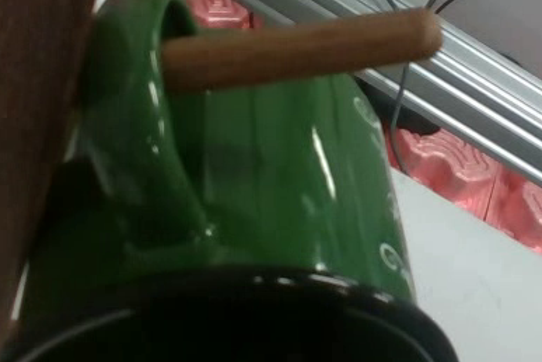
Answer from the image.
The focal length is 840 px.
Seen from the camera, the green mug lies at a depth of 0.150 metres.
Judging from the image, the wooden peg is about 0.046 metres long.
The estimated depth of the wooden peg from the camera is 0.137 metres.
